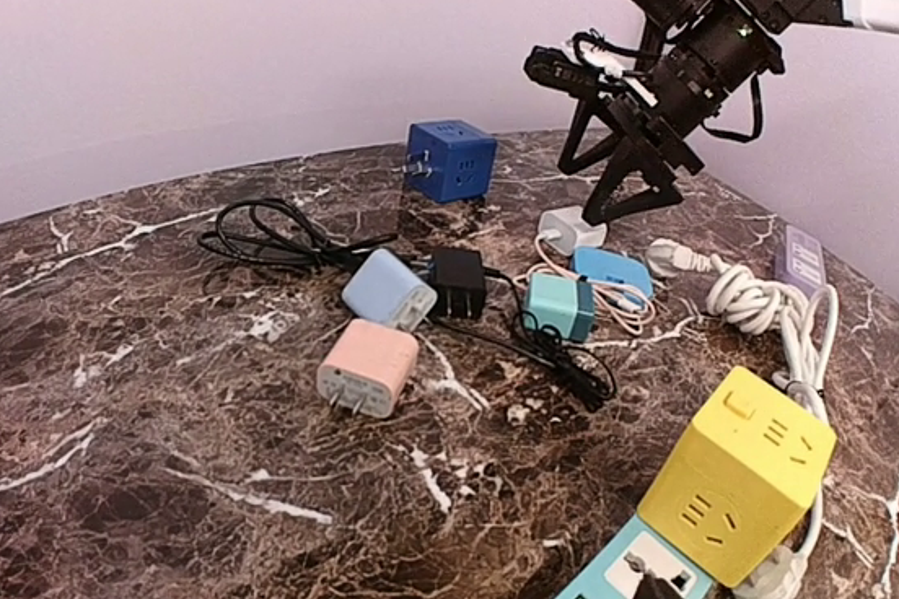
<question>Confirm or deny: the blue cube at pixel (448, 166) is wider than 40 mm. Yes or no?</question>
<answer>Yes.</answer>
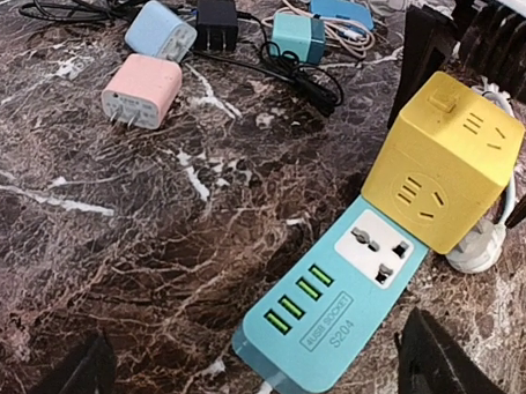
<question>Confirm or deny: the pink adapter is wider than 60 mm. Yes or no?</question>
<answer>No.</answer>
